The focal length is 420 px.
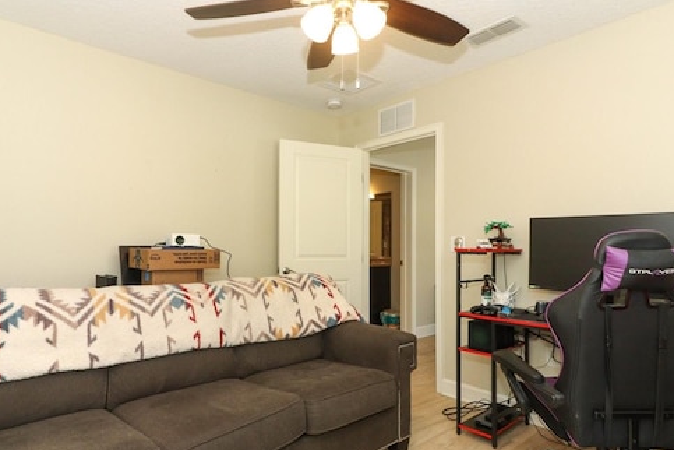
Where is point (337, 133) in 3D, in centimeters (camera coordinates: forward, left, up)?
(453, 1, 98)

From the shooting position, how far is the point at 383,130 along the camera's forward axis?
4003 mm

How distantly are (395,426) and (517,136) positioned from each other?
2163 millimetres

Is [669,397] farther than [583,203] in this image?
No

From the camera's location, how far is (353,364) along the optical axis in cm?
251

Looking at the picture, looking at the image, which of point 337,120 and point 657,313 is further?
point 337,120

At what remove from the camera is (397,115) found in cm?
387

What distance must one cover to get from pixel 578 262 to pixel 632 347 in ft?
3.32

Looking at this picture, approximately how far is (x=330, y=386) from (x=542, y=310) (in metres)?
1.49

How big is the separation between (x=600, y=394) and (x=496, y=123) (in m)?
2.11

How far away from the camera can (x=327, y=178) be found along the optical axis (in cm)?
399

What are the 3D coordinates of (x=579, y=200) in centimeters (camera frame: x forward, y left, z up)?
(276, -156, 15)

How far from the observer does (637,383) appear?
5.35 feet

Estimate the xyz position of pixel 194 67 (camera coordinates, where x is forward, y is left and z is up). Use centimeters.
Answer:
(328, 112, 122)

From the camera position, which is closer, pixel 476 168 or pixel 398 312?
pixel 476 168

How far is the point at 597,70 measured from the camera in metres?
2.70

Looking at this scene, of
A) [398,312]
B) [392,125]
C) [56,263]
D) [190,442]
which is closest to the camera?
[190,442]

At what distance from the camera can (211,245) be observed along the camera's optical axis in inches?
137

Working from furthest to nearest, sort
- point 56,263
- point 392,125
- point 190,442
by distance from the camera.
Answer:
1. point 392,125
2. point 56,263
3. point 190,442

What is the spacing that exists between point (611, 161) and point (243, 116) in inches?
111

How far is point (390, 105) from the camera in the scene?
155 inches

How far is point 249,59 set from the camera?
10.3 feet

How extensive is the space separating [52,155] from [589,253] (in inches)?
136
